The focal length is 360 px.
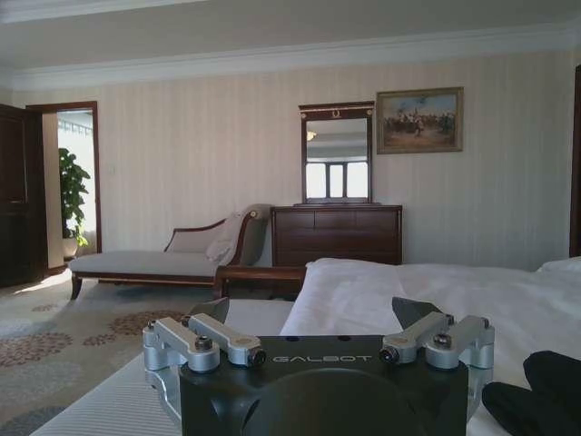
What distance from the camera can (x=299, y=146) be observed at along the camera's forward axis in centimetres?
356.4

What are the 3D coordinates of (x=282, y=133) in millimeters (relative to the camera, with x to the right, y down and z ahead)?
(-83, -883, 3584)

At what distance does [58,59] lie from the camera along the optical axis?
372.3 cm

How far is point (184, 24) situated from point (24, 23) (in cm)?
133.2

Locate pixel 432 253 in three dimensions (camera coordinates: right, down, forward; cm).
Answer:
(134.8, 30.2, 340.1)

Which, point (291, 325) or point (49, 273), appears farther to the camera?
point (49, 273)

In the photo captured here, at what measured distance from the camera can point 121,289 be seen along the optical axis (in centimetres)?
360.9

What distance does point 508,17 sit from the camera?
298.6 centimetres

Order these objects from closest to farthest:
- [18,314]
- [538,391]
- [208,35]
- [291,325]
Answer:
[538,391] < [291,325] < [18,314] < [208,35]

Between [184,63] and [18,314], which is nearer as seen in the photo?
[18,314]

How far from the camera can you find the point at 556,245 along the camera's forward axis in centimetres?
320.4

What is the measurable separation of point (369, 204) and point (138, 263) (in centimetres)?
210.0

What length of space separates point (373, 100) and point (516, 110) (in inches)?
50.23

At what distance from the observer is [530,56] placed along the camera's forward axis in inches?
124.84

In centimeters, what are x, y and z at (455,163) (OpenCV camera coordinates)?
(153.4, -54.4, 332.9)

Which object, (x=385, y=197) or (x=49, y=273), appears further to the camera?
(x=49, y=273)

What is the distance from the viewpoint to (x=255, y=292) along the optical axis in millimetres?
3454

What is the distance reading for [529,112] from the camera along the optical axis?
3195mm

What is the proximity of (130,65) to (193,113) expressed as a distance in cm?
89.3

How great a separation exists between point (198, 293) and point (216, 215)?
82.3 centimetres

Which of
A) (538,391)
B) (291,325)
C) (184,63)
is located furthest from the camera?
(184,63)

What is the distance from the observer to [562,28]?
3116 millimetres

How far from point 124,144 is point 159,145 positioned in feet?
1.323
